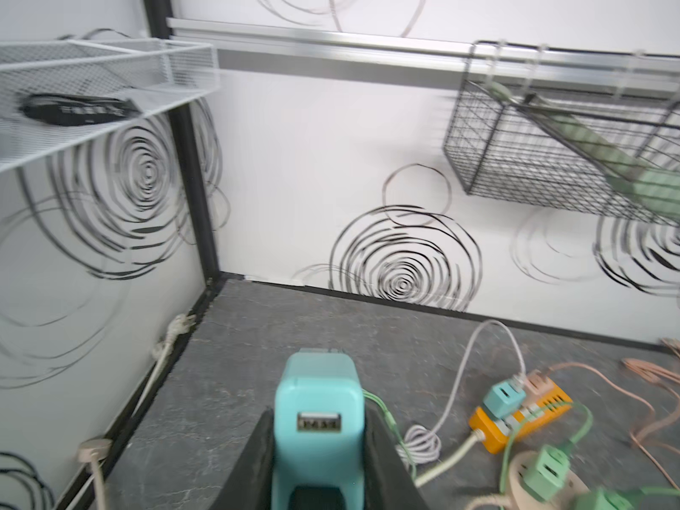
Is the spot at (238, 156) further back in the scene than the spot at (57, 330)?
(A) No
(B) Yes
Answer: B
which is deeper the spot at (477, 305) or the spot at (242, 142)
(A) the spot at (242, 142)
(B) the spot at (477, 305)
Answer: B
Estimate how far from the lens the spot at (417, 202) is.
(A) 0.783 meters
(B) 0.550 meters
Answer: B
